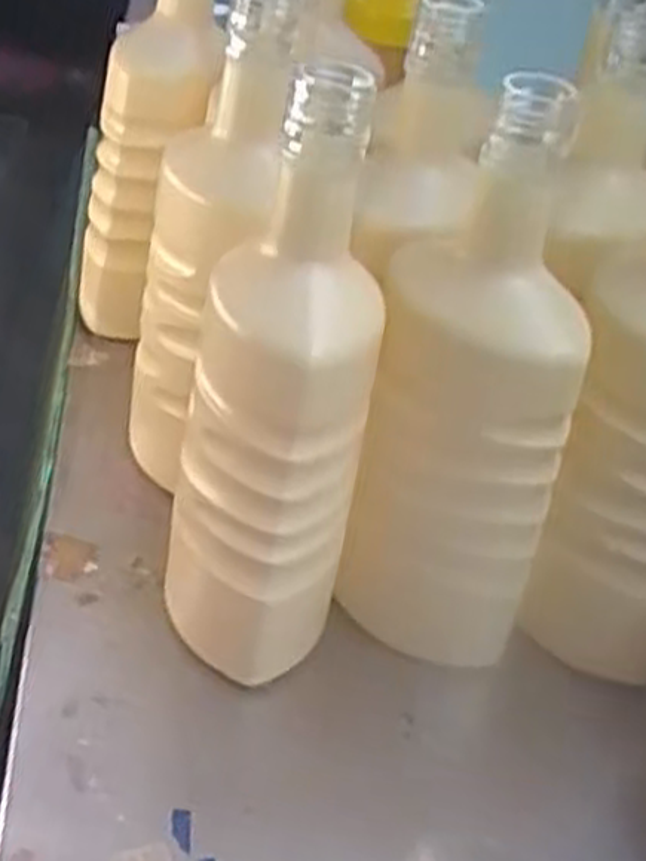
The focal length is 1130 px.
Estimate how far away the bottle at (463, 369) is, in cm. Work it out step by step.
Edges: (526, 70), (433, 661)
True span ≈ 24.7 cm
Span in pixels = sqrt((526 - 433)^2 + (661 - 70)^2) = 598 px
Depth = focal length * true span / span in pixels = 1130 * 24.7 / 598 = 46.7 cm
